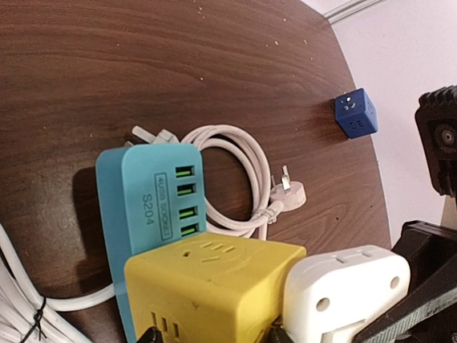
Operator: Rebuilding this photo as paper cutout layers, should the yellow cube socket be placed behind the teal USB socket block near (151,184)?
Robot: No.
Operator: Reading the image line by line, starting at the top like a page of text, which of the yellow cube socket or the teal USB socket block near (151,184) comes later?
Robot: The yellow cube socket.
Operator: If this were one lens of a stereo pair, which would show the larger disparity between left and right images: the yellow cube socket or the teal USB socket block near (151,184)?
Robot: The yellow cube socket.
